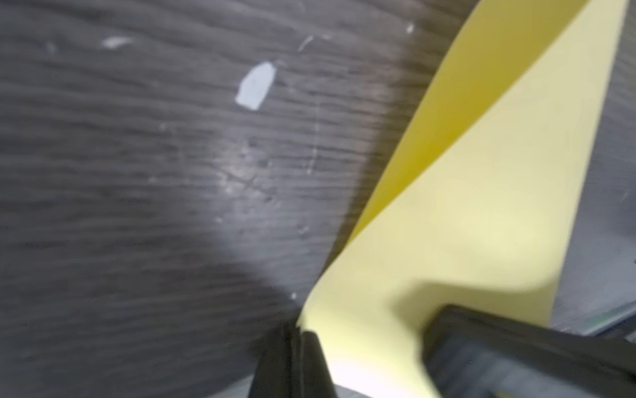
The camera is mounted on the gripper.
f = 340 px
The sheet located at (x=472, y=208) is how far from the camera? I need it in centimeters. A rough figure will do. 9 cm.
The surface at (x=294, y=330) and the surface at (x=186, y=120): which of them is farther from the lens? The surface at (x=294, y=330).
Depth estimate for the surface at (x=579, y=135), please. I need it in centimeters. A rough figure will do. 8 cm.
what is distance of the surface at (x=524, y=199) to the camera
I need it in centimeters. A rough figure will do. 9 cm.
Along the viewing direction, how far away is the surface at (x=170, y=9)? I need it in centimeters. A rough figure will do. 5 cm.
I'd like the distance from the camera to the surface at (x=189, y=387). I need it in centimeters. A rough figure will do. 9 cm.
